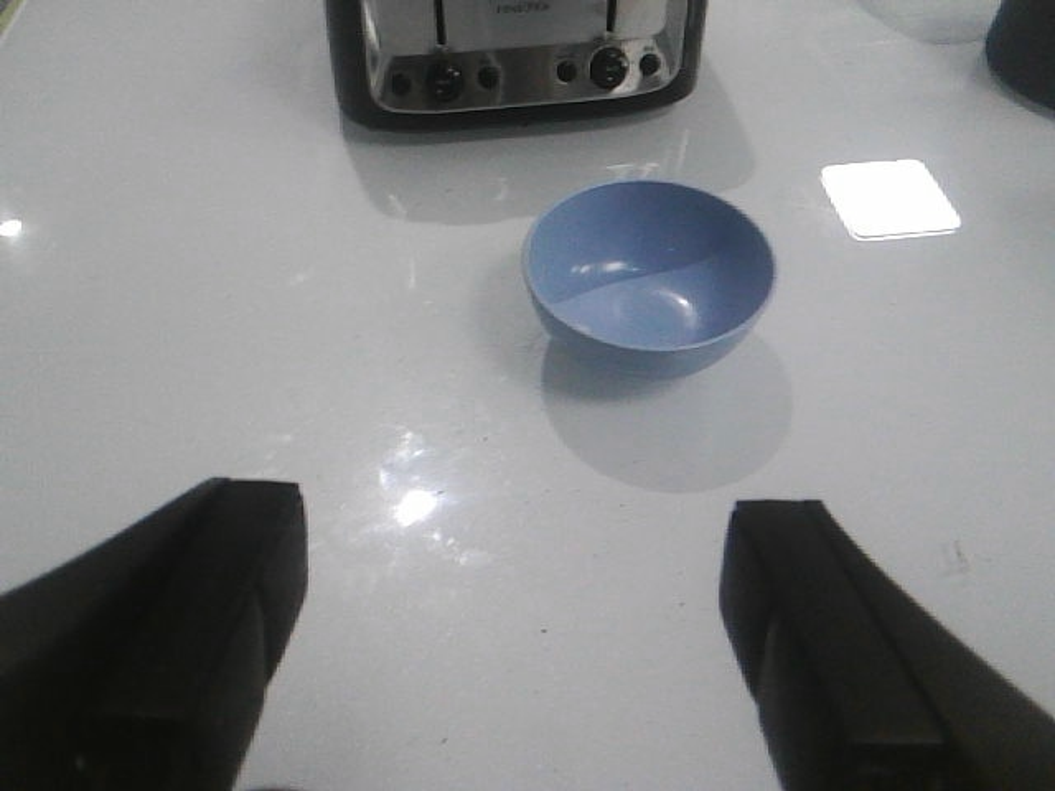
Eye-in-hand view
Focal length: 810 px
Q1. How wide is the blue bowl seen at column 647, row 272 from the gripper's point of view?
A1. 13.0 cm

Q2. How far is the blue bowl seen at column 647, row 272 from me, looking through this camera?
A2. 48.8 cm

